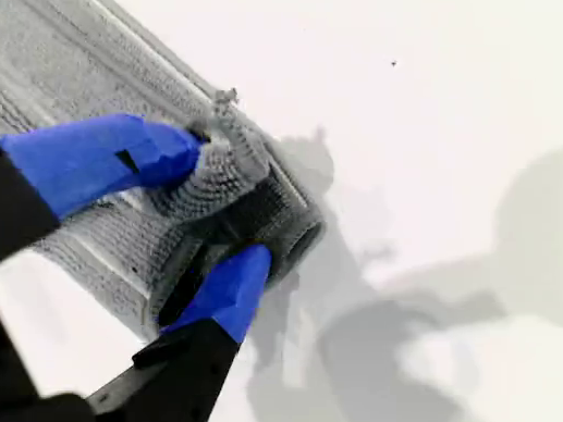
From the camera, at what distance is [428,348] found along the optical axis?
16.1 cm

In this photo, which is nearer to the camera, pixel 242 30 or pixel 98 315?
pixel 242 30

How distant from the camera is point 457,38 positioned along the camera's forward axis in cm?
13.1

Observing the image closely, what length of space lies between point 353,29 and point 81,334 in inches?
6.93

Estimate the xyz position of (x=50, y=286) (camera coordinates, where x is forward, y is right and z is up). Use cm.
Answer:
(22.9, -10.4, -3.4)

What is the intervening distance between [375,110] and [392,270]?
0.052m

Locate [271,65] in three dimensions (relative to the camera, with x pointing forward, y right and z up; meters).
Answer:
(0.156, -0.003, 0.046)

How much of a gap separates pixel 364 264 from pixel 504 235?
44 mm

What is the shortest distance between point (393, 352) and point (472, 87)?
9.0 cm

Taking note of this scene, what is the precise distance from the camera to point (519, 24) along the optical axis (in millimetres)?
124

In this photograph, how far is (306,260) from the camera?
0.171 m

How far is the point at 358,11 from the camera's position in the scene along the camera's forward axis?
0.140 meters

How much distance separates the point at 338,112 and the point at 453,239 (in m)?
0.053

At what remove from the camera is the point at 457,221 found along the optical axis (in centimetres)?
14.6

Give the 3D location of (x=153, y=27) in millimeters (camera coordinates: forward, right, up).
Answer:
(169, -44, 62)

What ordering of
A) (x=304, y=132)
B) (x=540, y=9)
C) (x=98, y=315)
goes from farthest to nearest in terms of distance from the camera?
(x=98, y=315) > (x=304, y=132) > (x=540, y=9)

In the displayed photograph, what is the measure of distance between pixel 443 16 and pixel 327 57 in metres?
0.035

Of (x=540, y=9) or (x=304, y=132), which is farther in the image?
(x=304, y=132)

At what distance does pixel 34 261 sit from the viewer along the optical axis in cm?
22.9

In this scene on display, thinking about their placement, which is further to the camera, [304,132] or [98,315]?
[98,315]

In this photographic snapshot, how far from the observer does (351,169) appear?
0.510ft

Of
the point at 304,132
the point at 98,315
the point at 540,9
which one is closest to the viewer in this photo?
the point at 540,9

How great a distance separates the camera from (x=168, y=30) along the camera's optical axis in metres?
0.168
